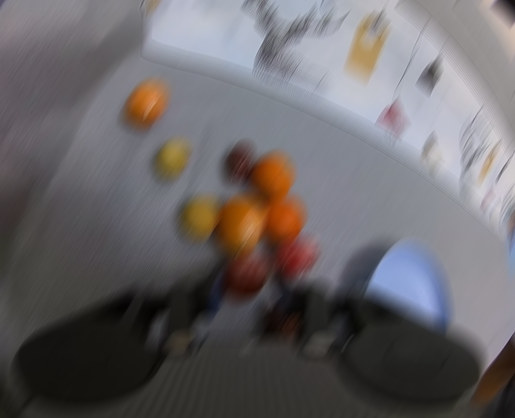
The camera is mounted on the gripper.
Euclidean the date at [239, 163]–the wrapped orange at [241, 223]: 2 in
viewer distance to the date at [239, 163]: 8 in
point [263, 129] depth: 10 in
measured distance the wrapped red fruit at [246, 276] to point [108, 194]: 5 in
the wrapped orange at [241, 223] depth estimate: 6 in
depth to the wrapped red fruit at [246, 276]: 6 in
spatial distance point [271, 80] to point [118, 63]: 8 in
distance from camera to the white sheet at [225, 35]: 11 in
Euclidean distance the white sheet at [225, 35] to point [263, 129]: 7 in
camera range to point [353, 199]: 10 in
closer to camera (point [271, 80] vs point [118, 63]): point [118, 63]
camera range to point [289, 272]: 7 in
